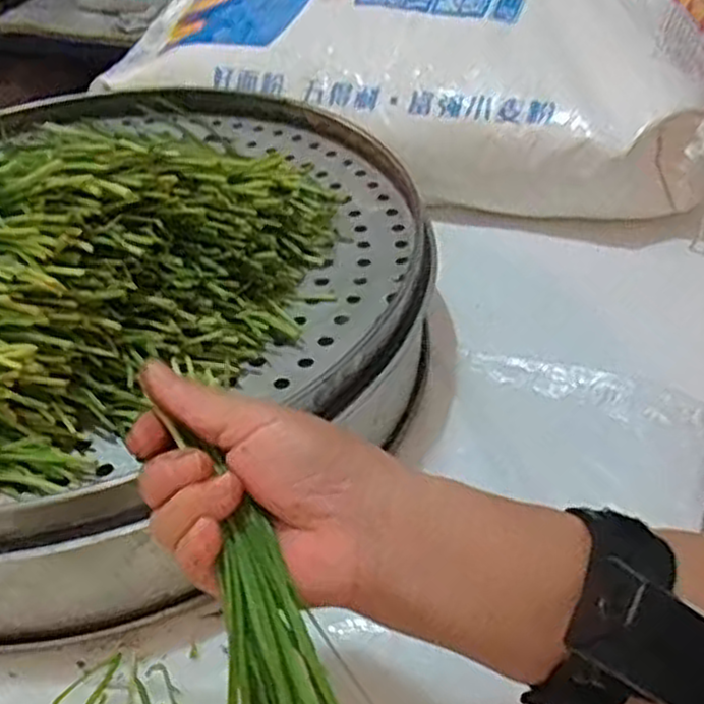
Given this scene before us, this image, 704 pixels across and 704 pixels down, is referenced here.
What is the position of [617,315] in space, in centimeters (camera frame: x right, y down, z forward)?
(21.2, -2.7, 64.2)

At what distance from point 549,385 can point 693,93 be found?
0.30 m

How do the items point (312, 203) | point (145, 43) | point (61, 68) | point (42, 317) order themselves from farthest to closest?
point (61, 68) > point (145, 43) > point (312, 203) > point (42, 317)

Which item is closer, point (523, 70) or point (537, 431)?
point (537, 431)

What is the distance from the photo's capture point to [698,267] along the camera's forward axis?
683mm

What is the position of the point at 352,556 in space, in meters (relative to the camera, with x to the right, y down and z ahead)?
(0.000, 0.074, 0.276)

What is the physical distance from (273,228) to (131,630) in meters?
0.28

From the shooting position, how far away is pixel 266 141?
2.417 ft

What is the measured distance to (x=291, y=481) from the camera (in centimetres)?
28.1

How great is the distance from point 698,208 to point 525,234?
14.4 centimetres

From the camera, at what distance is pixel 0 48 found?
2.07m

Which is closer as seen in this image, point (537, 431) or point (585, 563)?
point (585, 563)

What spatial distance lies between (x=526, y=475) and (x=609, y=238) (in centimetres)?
29.9

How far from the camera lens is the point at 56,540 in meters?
0.38

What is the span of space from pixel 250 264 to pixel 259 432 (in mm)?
233

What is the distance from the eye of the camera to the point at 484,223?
743 mm

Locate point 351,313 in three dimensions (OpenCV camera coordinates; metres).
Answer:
(-0.001, -0.024, 0.521)

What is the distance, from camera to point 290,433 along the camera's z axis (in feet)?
0.95

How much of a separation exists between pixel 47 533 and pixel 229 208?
9.14 inches

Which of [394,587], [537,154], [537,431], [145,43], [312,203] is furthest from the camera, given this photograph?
[145,43]

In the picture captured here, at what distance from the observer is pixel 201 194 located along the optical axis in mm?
495

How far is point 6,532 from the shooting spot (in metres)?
0.37

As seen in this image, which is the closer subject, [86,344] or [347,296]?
[86,344]
